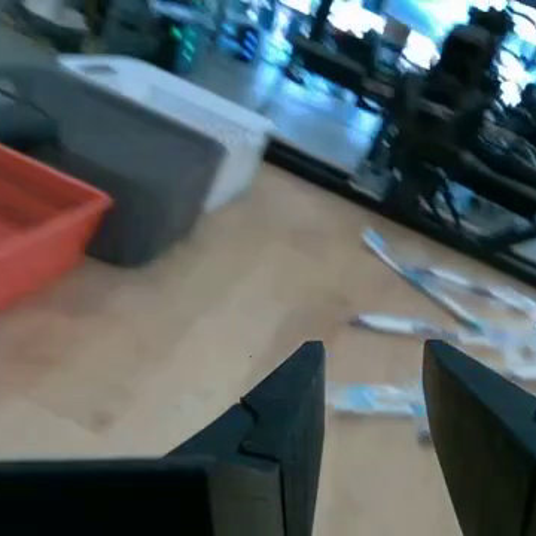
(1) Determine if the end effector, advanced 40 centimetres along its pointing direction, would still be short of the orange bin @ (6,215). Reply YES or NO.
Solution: NO
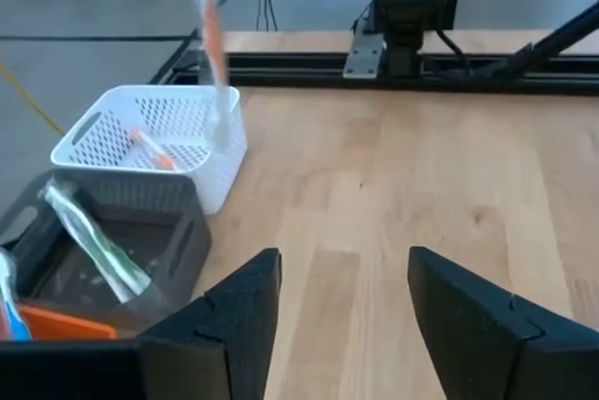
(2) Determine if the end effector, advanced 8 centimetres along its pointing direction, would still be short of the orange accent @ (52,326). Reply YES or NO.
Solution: YES
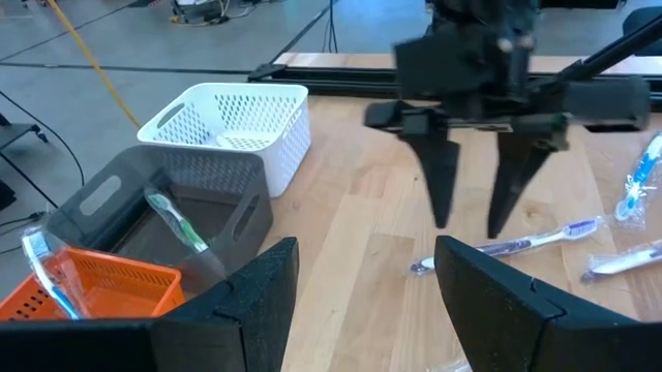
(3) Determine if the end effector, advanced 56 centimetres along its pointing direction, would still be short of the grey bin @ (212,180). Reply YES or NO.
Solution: NO
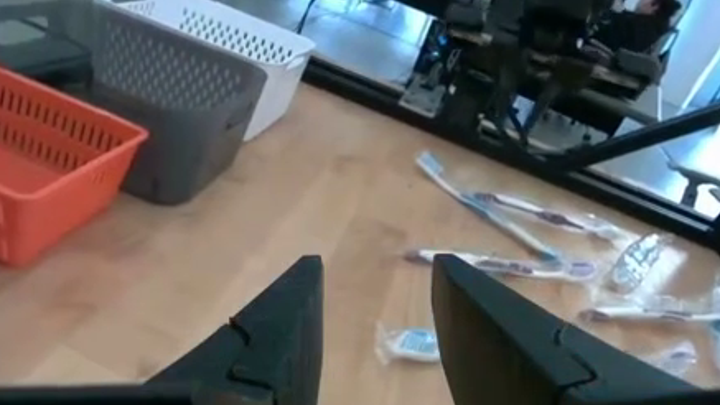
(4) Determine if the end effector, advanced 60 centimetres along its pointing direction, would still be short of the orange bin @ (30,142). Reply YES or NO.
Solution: NO
